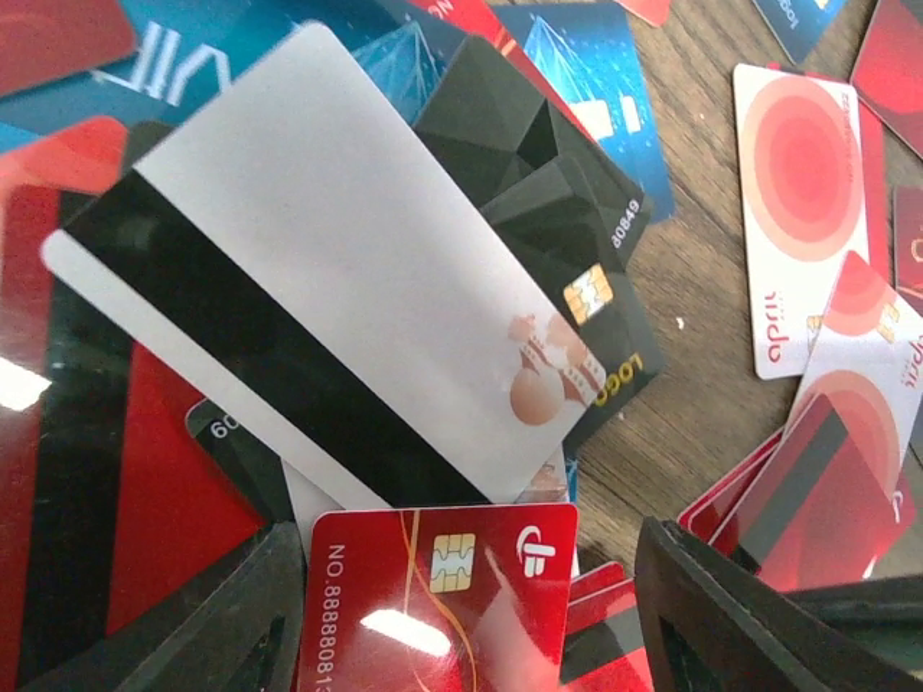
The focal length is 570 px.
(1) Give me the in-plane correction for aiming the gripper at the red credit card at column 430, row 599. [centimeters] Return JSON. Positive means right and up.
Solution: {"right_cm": -0.7, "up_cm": -1.3}
